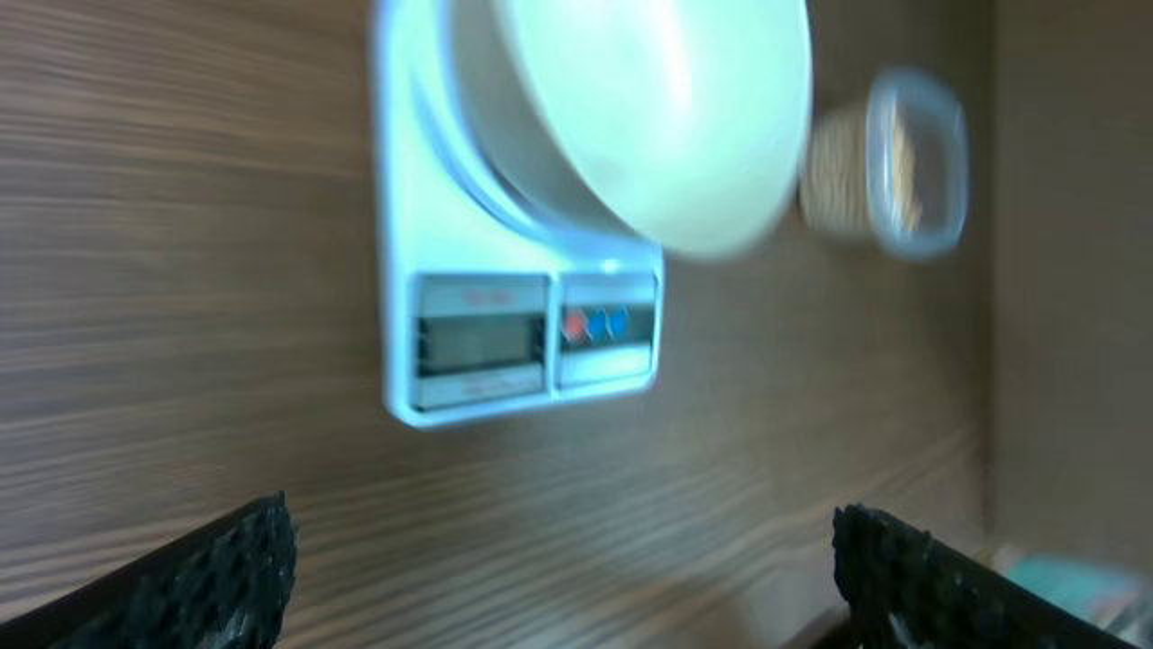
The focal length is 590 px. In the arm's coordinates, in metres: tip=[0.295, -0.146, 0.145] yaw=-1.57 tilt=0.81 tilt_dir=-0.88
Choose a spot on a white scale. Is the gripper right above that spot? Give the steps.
White scale: at (523, 298)
Going straight down, the gripper lands at: (307, 419)
Offset right in the picture ≈ 0.084 m
Offset up in the picture ≈ 0.049 m
Picture right, in the arm's axes = (cos(yaw), sin(yaw)) = (cos(-1.57), sin(-1.57)) = (0.001, -1.000)
Picture up, in the arm's axes = (-sin(yaw), cos(yaw)) = (1.000, 0.001)
Move = offset right × picture right + offset up × picture up = 0.084 × (0.001, -1.000) + 0.049 × (1.000, 0.001) = (0.049, -0.084) m
New position = tip + move = (0.295, -0.146) + (0.049, -0.084) = (0.344, -0.230) m
Distance to move = √(0.049² + (-0.084)²) = 0.097 m
Lined up (within 0.02 m)? 0.097 ≥ 0.02, so no
